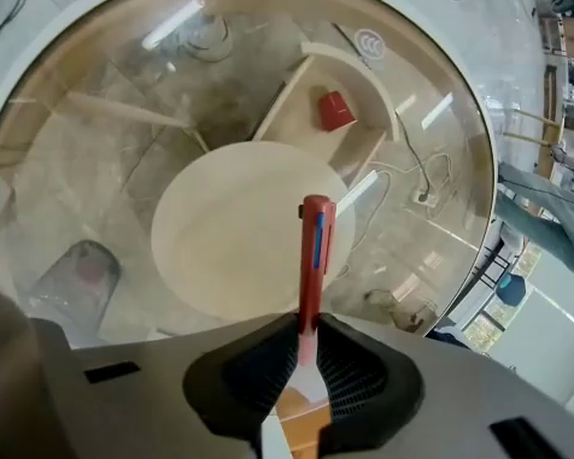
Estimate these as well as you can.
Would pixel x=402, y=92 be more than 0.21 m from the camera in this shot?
yes
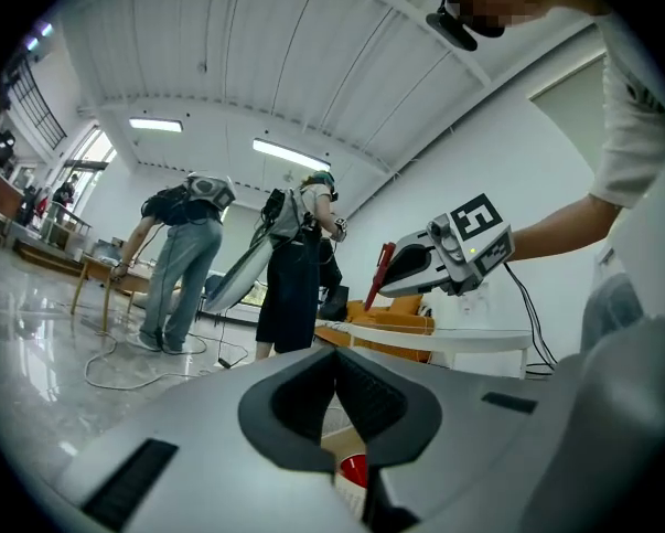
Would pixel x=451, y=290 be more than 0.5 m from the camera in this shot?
no
